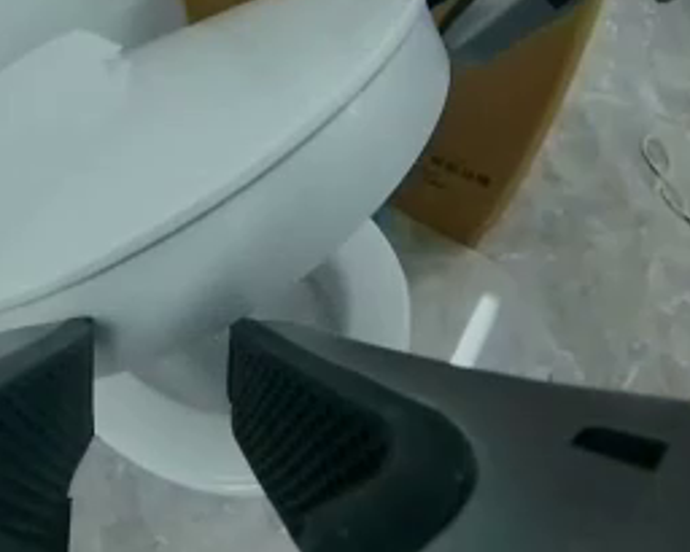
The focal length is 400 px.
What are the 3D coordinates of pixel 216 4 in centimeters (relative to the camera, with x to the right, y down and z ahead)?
(-23.9, -58.4, 72.4)

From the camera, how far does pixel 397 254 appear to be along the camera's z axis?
957 mm

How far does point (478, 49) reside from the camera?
0.591 ft

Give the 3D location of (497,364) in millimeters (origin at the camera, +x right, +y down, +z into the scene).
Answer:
(290, 173, 861)

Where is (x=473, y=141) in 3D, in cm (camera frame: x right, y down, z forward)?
(24.1, -22.6, 75.6)

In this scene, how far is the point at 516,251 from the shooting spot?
3.242ft

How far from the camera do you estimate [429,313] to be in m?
0.902

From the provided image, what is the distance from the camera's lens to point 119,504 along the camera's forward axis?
0.647 meters

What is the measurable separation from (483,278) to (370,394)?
924 mm

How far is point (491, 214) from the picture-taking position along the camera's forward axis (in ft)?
2.883

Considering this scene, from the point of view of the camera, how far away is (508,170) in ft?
2.538

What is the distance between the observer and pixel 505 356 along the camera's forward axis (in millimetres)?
871

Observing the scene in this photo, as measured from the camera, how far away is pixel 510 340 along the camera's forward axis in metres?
0.887
